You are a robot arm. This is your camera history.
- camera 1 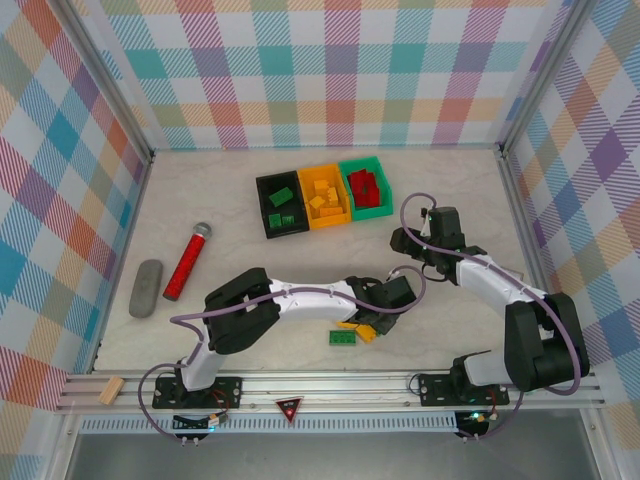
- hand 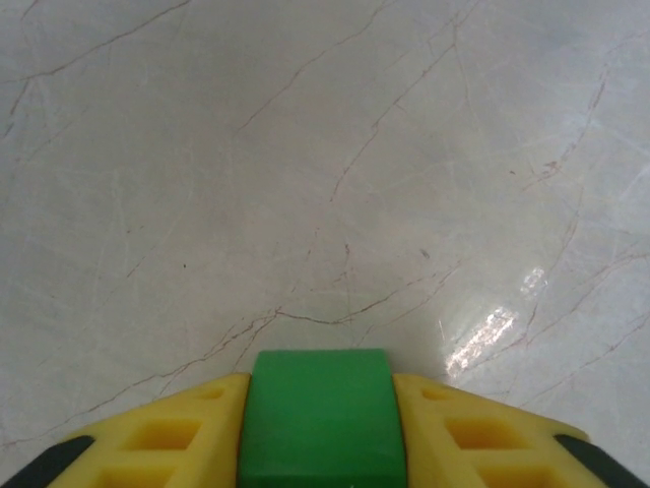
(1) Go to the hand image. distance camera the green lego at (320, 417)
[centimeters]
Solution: about 8.2 cm
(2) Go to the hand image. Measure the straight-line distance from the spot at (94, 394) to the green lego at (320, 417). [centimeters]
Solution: about 6.1 cm
